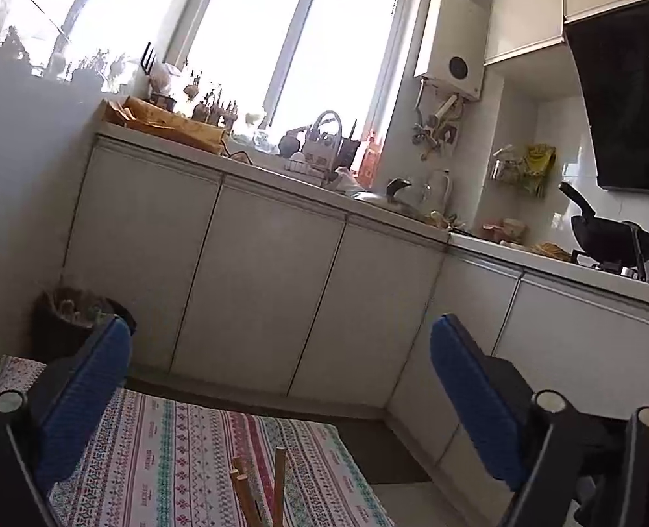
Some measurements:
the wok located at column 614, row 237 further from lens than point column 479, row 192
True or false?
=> false
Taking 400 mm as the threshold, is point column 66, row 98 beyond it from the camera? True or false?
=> true
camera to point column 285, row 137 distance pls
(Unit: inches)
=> 68.7 in
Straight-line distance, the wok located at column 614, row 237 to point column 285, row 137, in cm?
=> 139.7 cm
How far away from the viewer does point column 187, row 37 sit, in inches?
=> 61.8 in
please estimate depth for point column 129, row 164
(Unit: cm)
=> 102.7 cm
